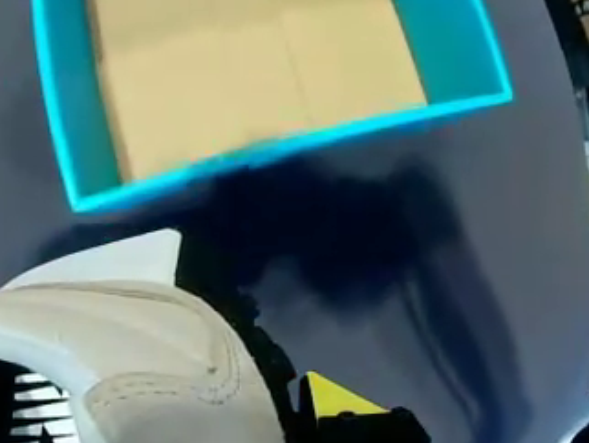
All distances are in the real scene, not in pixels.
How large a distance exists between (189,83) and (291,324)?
0.281 meters

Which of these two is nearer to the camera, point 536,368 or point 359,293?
point 359,293

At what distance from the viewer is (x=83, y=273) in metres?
0.108

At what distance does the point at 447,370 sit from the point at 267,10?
49.8 centimetres

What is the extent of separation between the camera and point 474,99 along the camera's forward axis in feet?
0.949

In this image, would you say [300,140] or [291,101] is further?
[291,101]

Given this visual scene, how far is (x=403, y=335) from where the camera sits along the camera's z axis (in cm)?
44.3

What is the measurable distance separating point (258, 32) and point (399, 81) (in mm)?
169

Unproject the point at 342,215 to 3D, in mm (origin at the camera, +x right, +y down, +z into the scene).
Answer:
(53, -7, 418)

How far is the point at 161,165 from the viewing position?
0.370 m

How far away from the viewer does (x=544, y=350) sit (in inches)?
19.80

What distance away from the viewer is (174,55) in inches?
14.32

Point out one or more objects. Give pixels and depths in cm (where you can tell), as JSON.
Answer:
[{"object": "heel collar", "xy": [183, 407]}, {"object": "empty shoebox", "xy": [267, 24], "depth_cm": 38.1}]

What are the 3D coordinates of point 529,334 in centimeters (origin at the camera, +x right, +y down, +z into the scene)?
(36.1, 16.7, 49.1)

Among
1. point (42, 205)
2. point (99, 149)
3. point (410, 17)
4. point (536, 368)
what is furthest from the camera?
point (536, 368)

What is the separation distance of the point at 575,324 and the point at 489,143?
36.5cm

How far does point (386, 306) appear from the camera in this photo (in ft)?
1.430

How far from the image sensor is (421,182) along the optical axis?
1.426 feet
